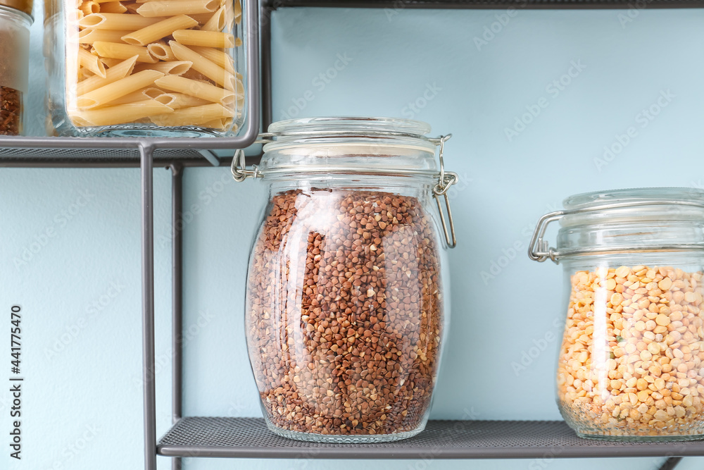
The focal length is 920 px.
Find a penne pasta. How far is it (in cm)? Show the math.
Position in the image: (120, 113)
Endpoints: (72, 119), (170, 108)
Apparent span = √((170 − 72)² + (119 − 108)²) = 99 px
Actual span ≈ 5.2 cm
Distance = focal length × actual span ÷ apparent span = 920 × 5.2 ÷ 99 = 48.3 cm
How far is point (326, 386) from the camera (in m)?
0.49
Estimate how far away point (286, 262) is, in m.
0.50
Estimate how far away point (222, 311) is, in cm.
59.5
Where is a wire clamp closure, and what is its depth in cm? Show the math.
Position in the image: (442, 192)
Endpoints: (441, 135), (449, 246)
Apparent span = √((449 − 441)² + (246 − 135)²) = 111 px
Actual span ≈ 6.5 cm
Distance = focal length × actual span ÷ apparent span = 920 × 6.5 ÷ 111 = 53.9 cm
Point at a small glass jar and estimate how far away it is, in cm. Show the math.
Position in the image: (348, 278)
Endpoints: (343, 442), (354, 118)
Apparent span = √((354 − 343)² + (442 − 118)²) = 324 px
Actual span ≈ 17.6 cm
Distance = focal length × actual span ÷ apparent span = 920 × 17.6 ÷ 324 = 50.0 cm
